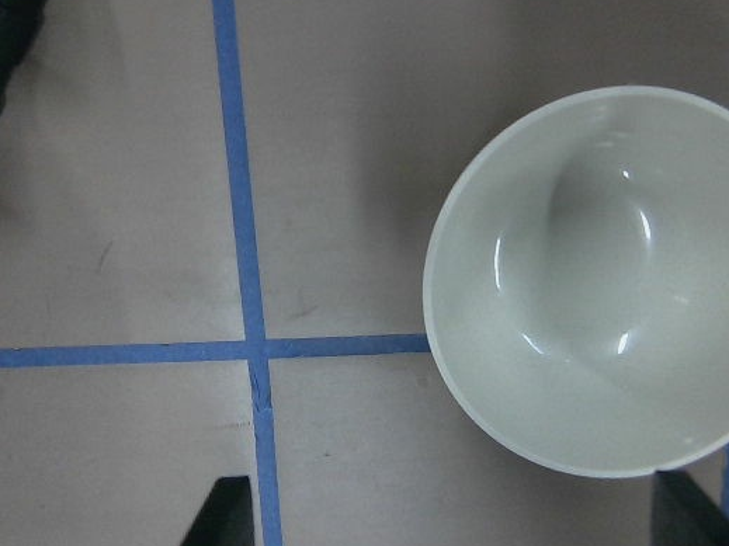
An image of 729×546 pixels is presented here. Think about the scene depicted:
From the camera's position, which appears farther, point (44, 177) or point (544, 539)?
point (544, 539)

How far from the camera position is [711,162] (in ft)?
0.830

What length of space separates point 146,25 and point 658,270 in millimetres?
265

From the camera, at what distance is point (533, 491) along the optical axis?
0.340 meters

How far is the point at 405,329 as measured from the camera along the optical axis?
1.058 ft

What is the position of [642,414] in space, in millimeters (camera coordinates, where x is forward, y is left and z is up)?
(283, -122, -62)

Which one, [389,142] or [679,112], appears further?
[389,142]

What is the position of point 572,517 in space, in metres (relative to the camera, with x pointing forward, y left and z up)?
(0.342, -0.109, -0.129)

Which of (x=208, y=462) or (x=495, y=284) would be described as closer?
(x=495, y=284)

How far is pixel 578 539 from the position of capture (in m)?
0.345

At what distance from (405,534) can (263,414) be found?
0.099 meters

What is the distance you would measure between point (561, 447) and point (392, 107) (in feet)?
0.546

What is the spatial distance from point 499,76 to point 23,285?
24.9 cm

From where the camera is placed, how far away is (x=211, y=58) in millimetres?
297

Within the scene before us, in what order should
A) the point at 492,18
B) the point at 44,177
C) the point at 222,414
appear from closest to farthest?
the point at 492,18 < the point at 44,177 < the point at 222,414

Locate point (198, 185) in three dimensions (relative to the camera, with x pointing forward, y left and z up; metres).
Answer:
(0.311, 0.078, 0.041)

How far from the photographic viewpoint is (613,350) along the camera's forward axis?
314 mm

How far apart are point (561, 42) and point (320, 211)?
0.134 metres

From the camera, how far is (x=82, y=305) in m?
0.327

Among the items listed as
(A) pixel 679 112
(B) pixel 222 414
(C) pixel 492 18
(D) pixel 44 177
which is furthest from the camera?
(B) pixel 222 414

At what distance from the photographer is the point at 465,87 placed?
29.4 cm

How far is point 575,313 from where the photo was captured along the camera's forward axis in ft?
1.036

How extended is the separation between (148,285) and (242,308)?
4.7 cm
